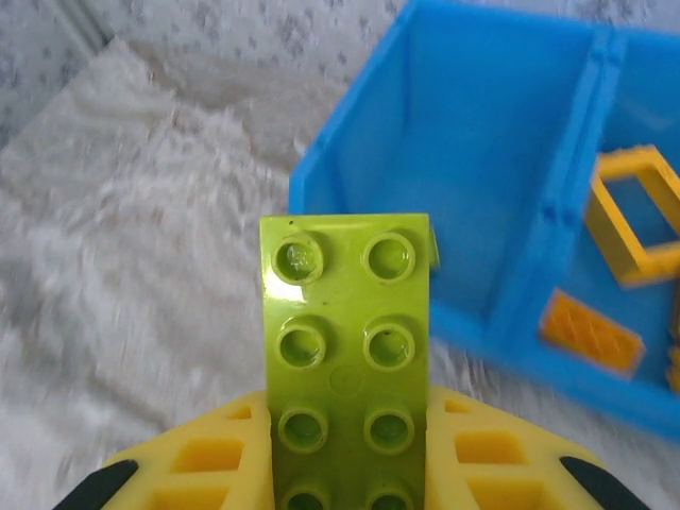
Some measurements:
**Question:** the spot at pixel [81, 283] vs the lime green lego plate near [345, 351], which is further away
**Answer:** the spot at pixel [81, 283]

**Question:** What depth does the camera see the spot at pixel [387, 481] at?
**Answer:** approx. 0.079 m

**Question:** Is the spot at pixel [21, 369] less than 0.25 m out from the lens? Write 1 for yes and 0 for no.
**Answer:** 0

